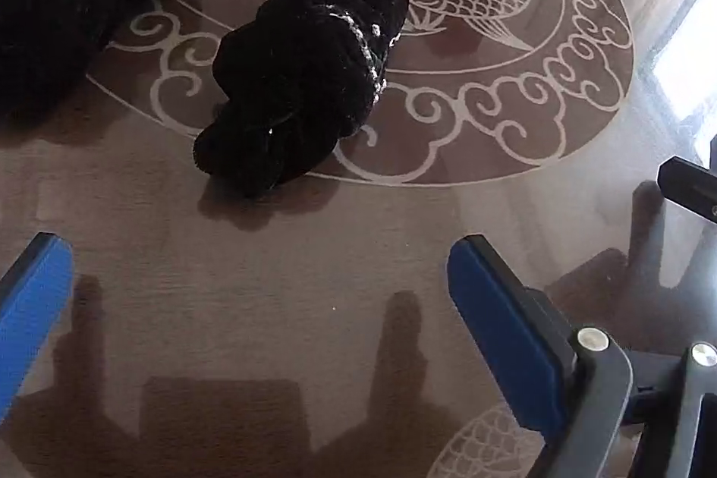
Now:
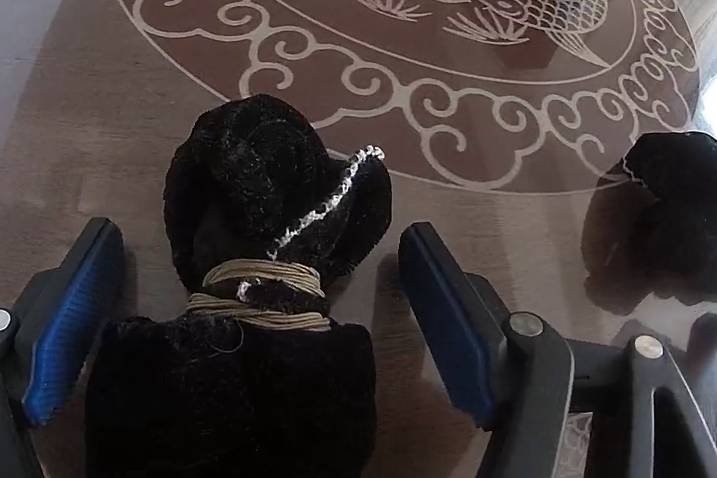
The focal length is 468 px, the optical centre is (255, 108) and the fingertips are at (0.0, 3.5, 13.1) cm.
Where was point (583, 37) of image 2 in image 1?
[506, 22]
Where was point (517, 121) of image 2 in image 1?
[431, 112]
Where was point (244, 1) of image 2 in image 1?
[156, 11]
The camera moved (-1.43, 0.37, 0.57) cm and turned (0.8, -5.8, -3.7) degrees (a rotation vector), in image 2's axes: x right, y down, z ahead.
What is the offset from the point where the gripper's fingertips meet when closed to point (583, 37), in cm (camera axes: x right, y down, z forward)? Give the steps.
Same point in image 1: (506, 22)
Lens distortion: too large to triangulate
Depth by eye ≈ 18.4 cm
Right of the camera ≈ 15.9 cm
Down from the camera ≈ -3.4 cm
From the fingertips = (right, down, depth) - fingertips = (15.9, -3.4, 18.4) - (0.0, 3.5, 13.1) = (15.9, -6.9, 5.3) cm
Is that point where the fingertips would close? no
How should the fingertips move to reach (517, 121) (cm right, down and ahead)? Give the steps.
Same point in image 1: (431, 112)
Lens distortion: too large to triangulate
Depth by eye ≈ 15.2 cm
Right of the camera ≈ 9.6 cm
Down from the camera ≈ 0.5 cm
From the fingertips = (right, down, depth) - fingertips = (9.6, 0.5, 15.2) - (0.0, 3.5, 13.1) = (9.6, -3.0, 2.1) cm
Is that point where the fingertips would close? no
